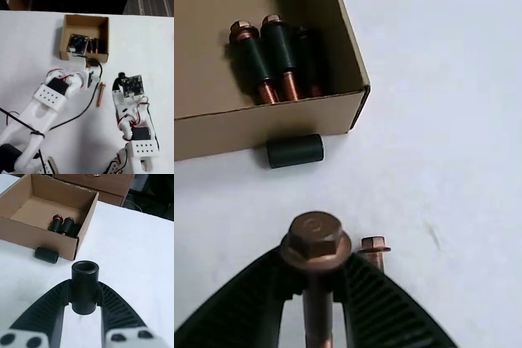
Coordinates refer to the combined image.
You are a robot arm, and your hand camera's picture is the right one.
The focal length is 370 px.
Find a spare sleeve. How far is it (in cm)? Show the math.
Pixel: (296, 151)
Opposite edges: (267, 155), (323, 146)
Size in pixels = √((323 - 267)² + (155 - 146)²) = 57 px
True size ≈ 4.4 cm
Depth = focal length × true size / size in pixels = 370 × 4.4 / 57 = 28.6 cm
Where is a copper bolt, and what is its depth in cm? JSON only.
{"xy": [315, 295], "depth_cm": 12.3}
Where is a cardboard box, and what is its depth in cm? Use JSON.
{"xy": [225, 132], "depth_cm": 26.7}
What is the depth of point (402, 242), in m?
0.282
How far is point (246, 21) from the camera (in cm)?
35.1
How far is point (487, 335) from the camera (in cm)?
26.3
